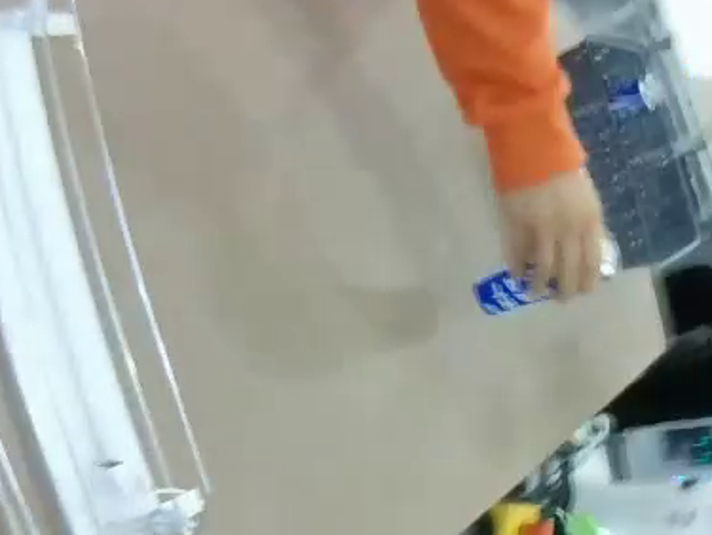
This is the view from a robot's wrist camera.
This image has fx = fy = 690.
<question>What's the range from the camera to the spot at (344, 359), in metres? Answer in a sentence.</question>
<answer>From where the picture was taken, the spot at (344, 359) is about 0.58 metres away.</answer>
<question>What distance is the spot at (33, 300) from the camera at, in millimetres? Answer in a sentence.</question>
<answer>From the lens, the spot at (33, 300) is about 407 millimetres away.</answer>
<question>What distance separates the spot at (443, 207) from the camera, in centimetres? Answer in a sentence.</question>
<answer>In camera coordinates, the spot at (443, 207) has a depth of 72 centimetres.</answer>
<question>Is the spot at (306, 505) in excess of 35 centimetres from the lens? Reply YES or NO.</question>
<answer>YES</answer>
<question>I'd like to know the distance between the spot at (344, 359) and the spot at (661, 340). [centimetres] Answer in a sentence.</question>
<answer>The spot at (661, 340) lies at a distance from the spot at (344, 359) of about 72 centimetres.</answer>
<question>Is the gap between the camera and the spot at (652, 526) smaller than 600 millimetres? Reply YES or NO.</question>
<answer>NO</answer>
